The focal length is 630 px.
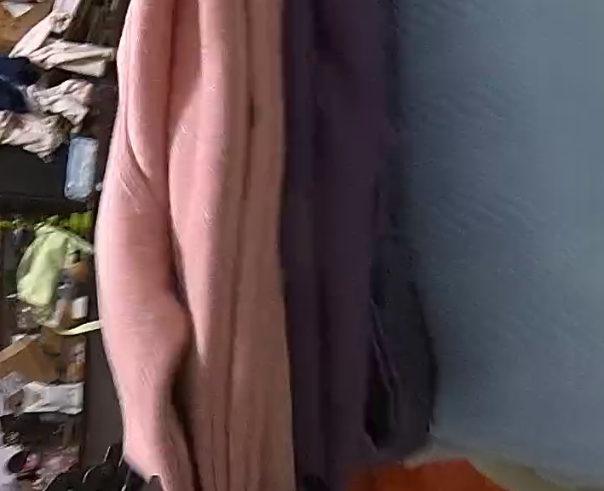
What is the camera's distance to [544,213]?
184 millimetres

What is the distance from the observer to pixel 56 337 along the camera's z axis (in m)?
2.172

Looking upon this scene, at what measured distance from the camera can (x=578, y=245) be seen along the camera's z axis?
18.0 cm

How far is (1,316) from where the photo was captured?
2.258 meters

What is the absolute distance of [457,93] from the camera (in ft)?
0.638

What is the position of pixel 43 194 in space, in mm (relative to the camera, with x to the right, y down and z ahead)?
(-935, -206, 2184)

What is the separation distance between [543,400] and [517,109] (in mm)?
91

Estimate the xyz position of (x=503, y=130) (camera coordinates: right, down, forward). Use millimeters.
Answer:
(63, -37, 189)

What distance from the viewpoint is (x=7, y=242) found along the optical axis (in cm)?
230.6

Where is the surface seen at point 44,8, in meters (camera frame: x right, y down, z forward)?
(-0.989, -0.985, 2.273)

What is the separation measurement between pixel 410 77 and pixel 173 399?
13.1 centimetres

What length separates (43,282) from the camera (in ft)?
7.159

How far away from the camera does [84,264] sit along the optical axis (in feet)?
7.210

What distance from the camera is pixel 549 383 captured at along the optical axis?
186 mm
